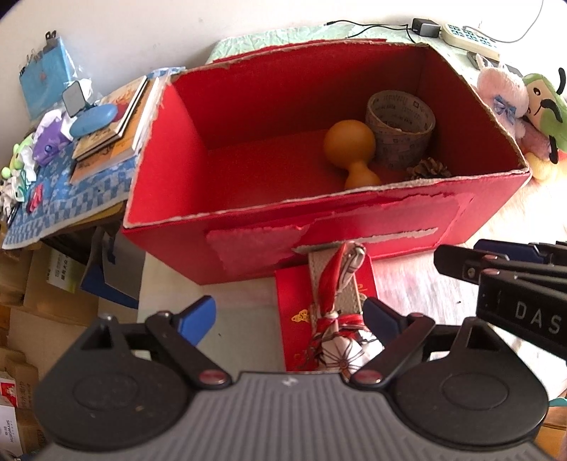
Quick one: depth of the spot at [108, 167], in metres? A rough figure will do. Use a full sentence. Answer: The spot at [108, 167] lies at roughly 0.38 metres from the camera.
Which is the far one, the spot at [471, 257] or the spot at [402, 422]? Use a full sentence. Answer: Of the spot at [471, 257] and the spot at [402, 422], the one farther from the camera is the spot at [471, 257].
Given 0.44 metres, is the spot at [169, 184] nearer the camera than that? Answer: Yes
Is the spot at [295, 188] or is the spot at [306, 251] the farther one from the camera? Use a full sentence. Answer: Measured from the camera, the farther of the spot at [295, 188] and the spot at [306, 251] is the spot at [295, 188].
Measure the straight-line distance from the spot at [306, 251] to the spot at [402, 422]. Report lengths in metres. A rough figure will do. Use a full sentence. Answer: The real-world distance between the spot at [306, 251] and the spot at [402, 422] is approximately 0.16 metres.
